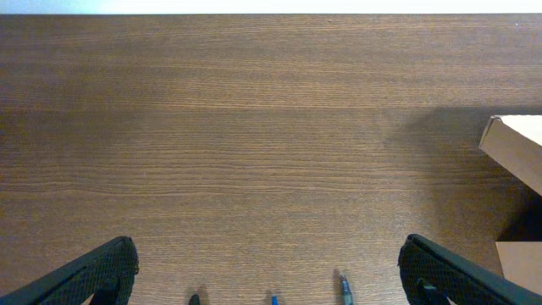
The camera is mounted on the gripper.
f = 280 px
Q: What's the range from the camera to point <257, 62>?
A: 363 millimetres.
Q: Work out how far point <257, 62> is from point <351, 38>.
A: 136 millimetres.
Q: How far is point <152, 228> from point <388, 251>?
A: 253 millimetres.
